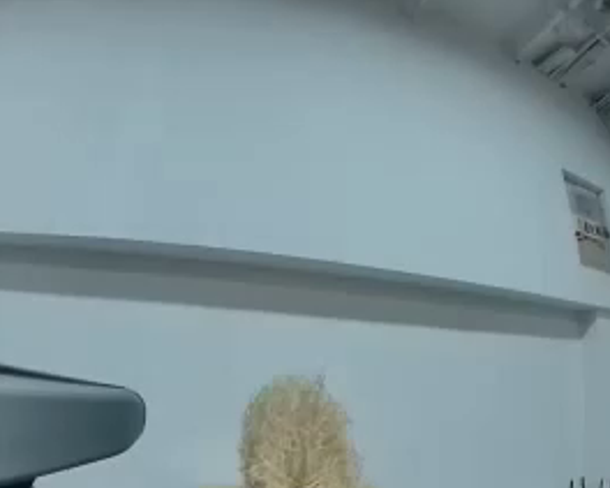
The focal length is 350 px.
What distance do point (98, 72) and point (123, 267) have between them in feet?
2.45

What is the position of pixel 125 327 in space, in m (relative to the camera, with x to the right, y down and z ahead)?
(-0.570, 0.248, 1.000)

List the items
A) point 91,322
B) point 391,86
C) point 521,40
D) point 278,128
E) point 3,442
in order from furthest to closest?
point 521,40
point 391,86
point 278,128
point 91,322
point 3,442

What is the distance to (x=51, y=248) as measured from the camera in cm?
100.7

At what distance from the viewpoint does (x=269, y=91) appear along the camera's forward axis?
1.32 metres

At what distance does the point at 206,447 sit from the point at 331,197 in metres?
0.92

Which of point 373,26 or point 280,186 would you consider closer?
point 280,186

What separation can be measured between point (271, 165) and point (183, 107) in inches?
14.87

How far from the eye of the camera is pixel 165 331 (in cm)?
102.9

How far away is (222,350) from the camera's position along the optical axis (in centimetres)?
105.6

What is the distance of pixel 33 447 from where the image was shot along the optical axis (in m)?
0.07

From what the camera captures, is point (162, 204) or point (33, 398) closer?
point (33, 398)

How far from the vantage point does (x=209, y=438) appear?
36.91 inches

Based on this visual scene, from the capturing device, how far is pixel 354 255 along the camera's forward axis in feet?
3.77

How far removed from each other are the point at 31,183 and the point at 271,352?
0.96 metres

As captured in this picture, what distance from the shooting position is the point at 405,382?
118.1 cm

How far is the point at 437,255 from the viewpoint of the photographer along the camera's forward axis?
4.105 ft

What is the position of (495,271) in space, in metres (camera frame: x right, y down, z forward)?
(0.757, 0.086, 1.313)

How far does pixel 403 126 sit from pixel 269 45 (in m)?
0.64

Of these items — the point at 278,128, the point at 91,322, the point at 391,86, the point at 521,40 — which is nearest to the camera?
the point at 91,322

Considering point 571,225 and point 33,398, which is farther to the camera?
point 571,225

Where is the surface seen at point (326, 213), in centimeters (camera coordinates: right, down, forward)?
(7.3, -10.1, 117.9)

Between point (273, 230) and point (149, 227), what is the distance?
15.00 inches
